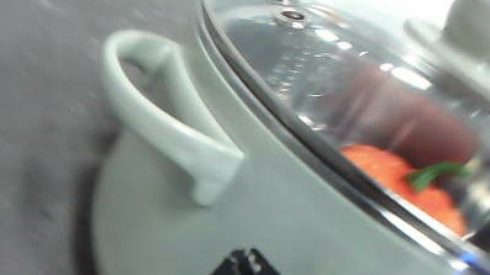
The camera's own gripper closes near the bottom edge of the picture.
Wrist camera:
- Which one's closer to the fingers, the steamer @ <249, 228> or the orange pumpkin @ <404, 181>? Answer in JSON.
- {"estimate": "steamer"}
